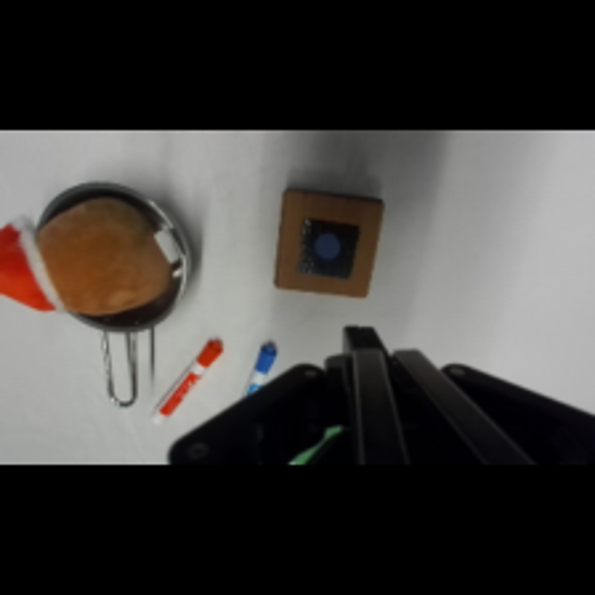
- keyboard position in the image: keyboard not visible
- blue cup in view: no
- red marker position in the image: x=192, y=375
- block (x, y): x=330, y=243
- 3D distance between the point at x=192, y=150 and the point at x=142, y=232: 9.5 centimeters
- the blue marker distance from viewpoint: 34.8 centimeters
